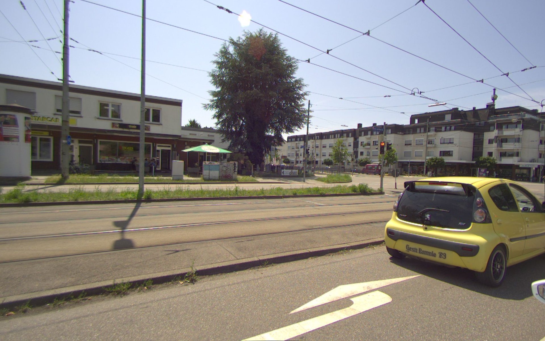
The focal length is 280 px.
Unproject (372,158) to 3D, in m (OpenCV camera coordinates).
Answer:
(26.89, -3.71, 76.85)

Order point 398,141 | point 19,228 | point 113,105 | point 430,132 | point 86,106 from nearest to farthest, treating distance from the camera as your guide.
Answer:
point 19,228 < point 86,106 < point 113,105 < point 430,132 < point 398,141

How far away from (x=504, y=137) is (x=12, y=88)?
259 ft

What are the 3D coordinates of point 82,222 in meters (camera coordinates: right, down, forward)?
(-4.31, 1.08, 6.29)

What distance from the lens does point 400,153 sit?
74.0 meters

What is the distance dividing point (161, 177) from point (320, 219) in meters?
16.2

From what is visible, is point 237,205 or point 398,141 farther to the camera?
point 398,141

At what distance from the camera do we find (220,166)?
2305 cm

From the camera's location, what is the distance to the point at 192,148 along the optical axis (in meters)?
25.2

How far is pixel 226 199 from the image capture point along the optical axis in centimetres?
1091

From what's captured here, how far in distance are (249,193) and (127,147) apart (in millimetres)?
19712

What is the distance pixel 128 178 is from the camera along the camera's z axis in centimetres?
1923

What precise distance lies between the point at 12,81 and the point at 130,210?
840 inches

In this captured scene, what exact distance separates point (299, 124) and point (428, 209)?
36305 mm

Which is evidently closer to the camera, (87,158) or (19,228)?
(19,228)

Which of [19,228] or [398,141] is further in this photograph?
[398,141]

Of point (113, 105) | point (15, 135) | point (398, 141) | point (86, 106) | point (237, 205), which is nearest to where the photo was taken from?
point (237, 205)

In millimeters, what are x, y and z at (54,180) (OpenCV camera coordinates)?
(-12905, 424, 16347)

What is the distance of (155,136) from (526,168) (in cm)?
7073

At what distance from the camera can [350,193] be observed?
1503 centimetres

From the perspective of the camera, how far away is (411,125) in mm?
70637

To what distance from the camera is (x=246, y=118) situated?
36.7m

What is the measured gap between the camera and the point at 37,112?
21.5 m
